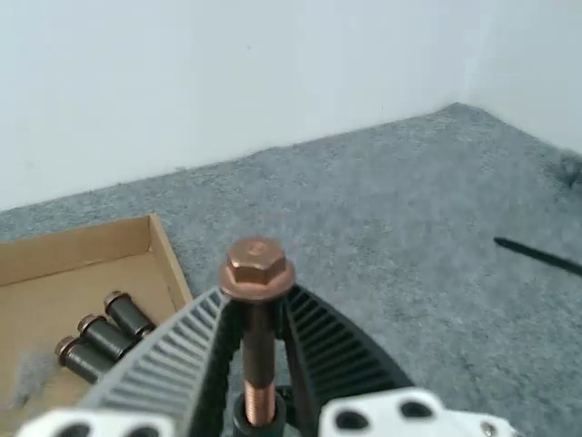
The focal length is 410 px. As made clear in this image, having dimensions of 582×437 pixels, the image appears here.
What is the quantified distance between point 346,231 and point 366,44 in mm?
297

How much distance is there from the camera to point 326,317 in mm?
105

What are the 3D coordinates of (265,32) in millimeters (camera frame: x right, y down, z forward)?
(-30, -232, 501)

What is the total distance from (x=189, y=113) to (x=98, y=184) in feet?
0.469

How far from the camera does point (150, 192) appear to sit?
50.2 cm

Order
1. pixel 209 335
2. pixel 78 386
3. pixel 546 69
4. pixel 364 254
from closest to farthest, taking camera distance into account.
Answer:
pixel 209 335 < pixel 78 386 < pixel 364 254 < pixel 546 69

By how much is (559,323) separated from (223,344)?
1.281 ft

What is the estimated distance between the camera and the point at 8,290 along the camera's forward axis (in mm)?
371

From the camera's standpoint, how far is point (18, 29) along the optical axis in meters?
0.376

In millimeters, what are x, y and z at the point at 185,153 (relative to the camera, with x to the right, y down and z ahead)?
(-139, -92, 544)

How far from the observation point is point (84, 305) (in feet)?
1.196

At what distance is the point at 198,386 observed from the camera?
3.21 inches

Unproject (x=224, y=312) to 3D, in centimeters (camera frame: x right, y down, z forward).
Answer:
(-1.8, 2.4, 11.0)

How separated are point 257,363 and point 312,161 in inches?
17.89

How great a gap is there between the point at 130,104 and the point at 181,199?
0.122 meters

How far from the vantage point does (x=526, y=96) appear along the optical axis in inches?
26.87

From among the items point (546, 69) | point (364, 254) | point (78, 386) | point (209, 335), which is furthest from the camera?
point (546, 69)

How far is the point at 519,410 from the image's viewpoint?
31.2 cm

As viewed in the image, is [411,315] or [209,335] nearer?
[209,335]

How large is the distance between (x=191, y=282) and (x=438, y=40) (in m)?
0.542

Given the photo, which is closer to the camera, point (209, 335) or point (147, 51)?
point (209, 335)

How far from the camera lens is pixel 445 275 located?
1.368ft
